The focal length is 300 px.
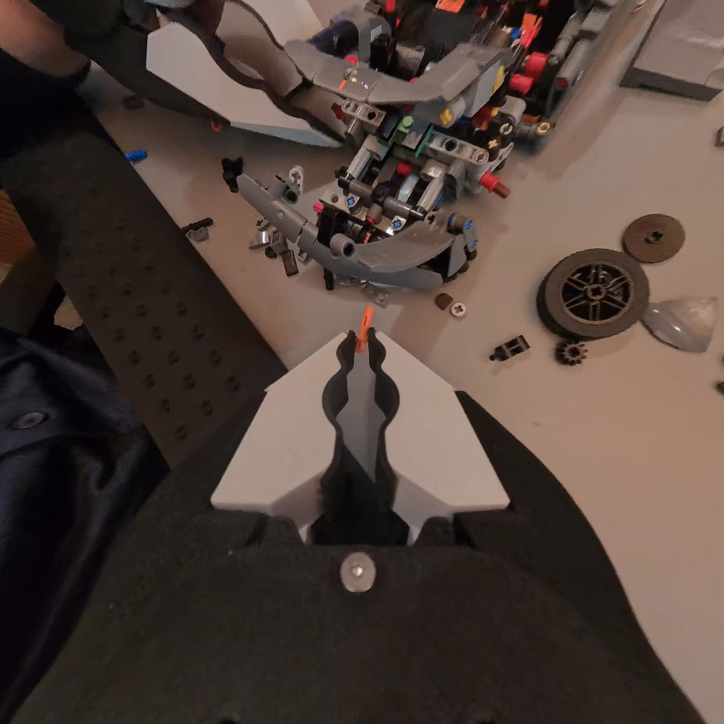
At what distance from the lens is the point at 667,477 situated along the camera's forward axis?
0.140m

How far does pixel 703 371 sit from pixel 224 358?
0.810ft

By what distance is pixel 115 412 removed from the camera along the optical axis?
225 mm

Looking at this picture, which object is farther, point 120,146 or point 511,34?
point 120,146

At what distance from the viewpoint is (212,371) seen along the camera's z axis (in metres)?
0.190

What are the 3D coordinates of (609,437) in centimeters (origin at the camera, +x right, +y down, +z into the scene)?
(12.0, 3.7, 14.7)

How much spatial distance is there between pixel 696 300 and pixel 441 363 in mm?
115

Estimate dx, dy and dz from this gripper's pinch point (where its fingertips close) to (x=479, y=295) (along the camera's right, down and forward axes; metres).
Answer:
(0.065, -0.022, 0.016)

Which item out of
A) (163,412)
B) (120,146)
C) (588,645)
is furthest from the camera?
(120,146)

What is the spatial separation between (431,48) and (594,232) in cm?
11.7

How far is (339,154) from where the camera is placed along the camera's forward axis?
0.198 metres

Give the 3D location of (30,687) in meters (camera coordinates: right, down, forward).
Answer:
(-0.170, 0.168, 0.156)

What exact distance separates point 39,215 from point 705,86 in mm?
426

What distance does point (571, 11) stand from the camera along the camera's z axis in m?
0.139

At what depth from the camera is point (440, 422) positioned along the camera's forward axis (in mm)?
83

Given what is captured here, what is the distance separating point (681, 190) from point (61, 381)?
38.9cm

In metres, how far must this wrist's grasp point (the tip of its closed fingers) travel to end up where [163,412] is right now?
0.144

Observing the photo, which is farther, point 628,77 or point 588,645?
point 628,77

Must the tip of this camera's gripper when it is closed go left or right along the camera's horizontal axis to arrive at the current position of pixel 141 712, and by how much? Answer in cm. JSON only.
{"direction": "left", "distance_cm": 2.7}

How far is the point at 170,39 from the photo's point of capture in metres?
0.145

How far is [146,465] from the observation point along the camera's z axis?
0.688 feet

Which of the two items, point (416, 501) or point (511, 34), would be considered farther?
point (511, 34)

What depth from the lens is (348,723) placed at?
1.43 inches

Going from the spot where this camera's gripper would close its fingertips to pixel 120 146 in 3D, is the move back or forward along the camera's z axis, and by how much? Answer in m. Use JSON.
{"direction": "forward", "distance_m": 0.100}

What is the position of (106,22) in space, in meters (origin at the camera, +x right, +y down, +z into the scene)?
(-0.116, -0.154, 0.138)

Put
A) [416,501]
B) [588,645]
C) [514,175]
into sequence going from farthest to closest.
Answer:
[514,175] → [416,501] → [588,645]

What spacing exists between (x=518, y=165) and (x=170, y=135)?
0.257m
